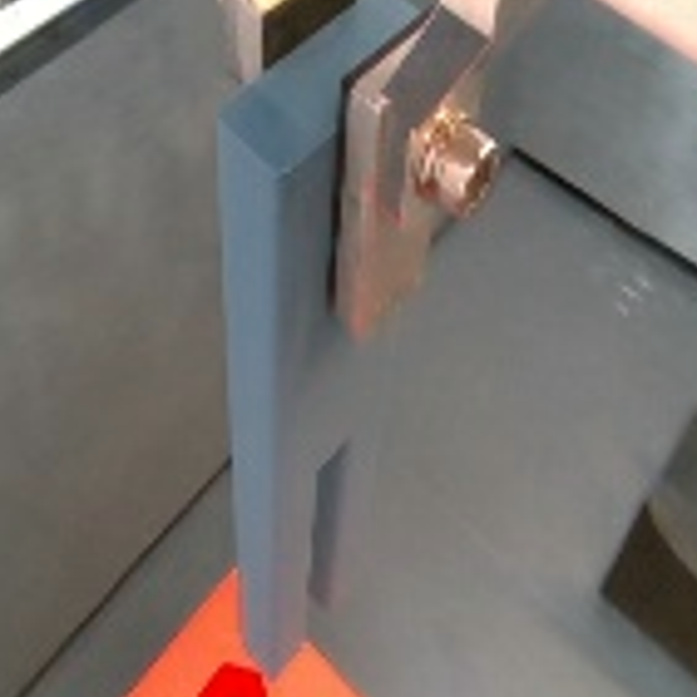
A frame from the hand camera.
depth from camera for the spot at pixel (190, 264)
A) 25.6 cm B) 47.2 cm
B) 47.2 cm
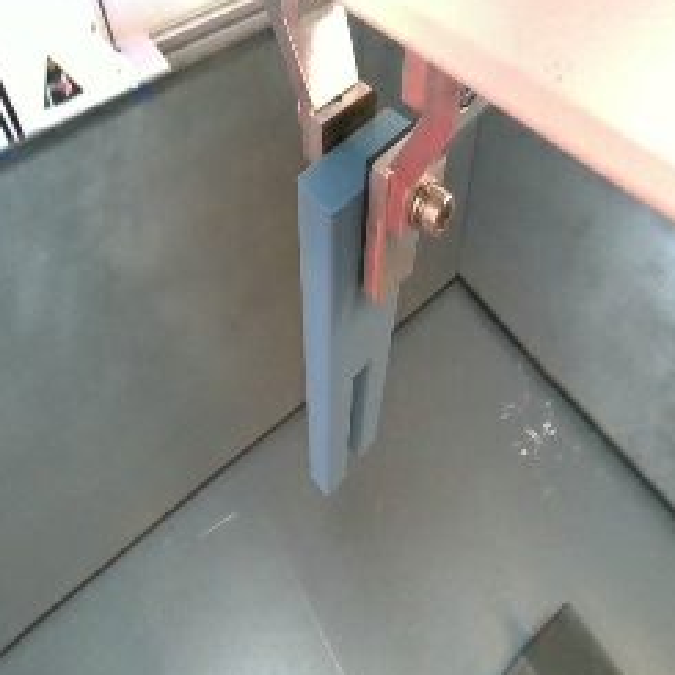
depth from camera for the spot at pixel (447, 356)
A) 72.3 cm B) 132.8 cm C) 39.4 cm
C) 39.4 cm
